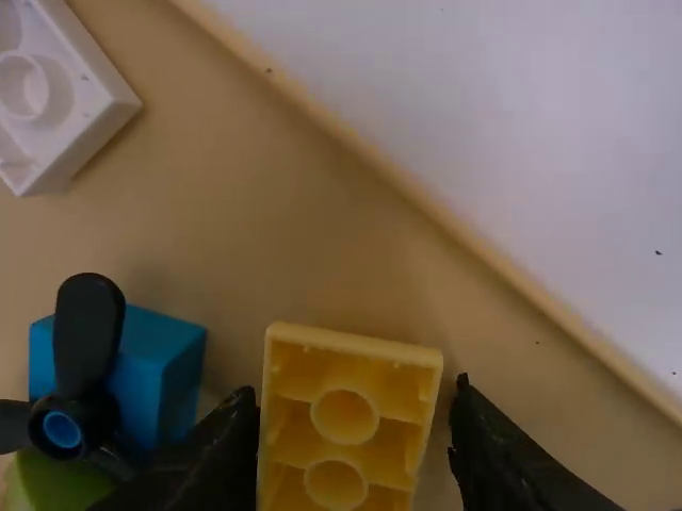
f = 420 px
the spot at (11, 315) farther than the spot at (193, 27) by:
30mm.
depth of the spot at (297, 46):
85mm.
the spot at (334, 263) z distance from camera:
95mm.
